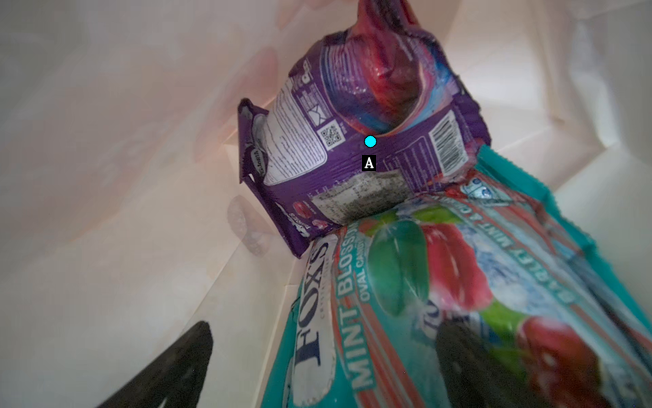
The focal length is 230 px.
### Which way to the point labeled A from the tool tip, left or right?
right

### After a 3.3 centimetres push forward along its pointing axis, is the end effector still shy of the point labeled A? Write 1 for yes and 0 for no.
1

